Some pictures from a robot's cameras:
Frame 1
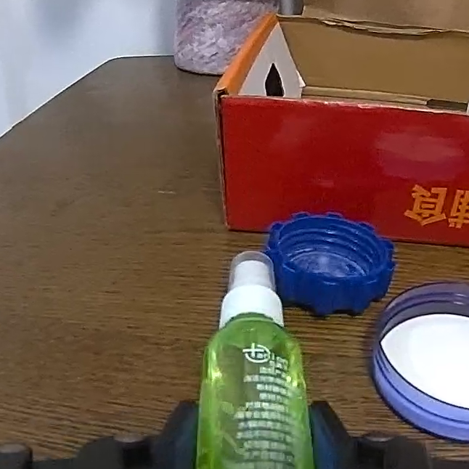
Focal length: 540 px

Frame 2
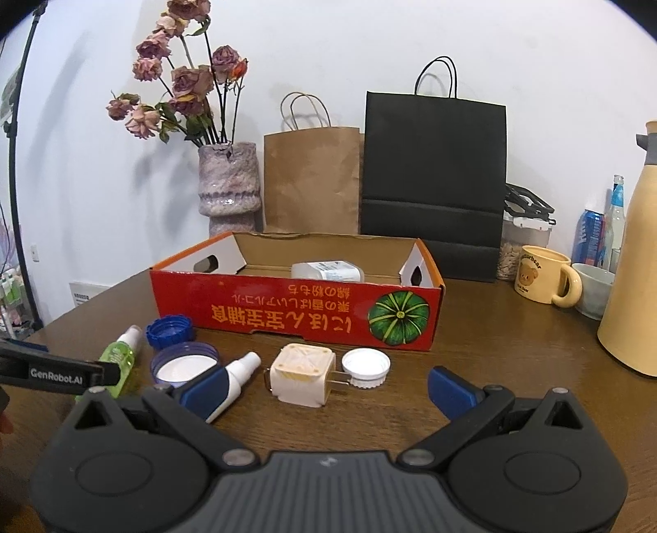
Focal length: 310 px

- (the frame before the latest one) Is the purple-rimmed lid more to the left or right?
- Right.
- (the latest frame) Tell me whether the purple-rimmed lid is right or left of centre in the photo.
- Left.
